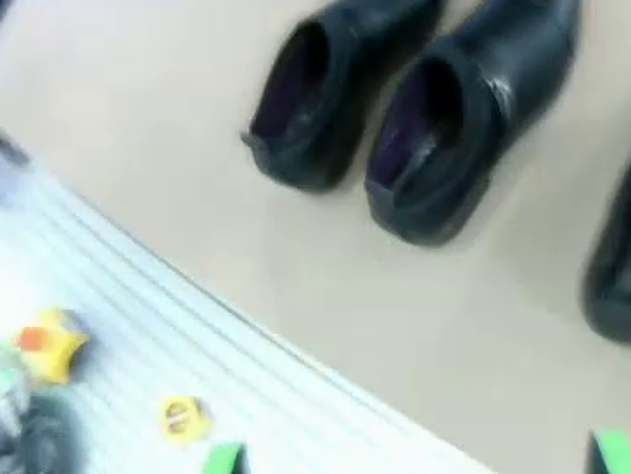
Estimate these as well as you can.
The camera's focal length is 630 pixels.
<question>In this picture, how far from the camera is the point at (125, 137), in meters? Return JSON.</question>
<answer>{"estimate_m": 0.682}</answer>
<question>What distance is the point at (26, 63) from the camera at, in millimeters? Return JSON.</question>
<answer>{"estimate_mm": 823}</answer>
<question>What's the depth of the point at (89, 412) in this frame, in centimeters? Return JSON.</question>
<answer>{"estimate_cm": 82.3}</answer>
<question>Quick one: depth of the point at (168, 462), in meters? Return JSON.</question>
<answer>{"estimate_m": 0.744}</answer>
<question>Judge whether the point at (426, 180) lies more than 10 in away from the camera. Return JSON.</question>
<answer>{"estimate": true}</answer>
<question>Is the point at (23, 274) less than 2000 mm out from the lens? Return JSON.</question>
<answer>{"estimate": true}</answer>
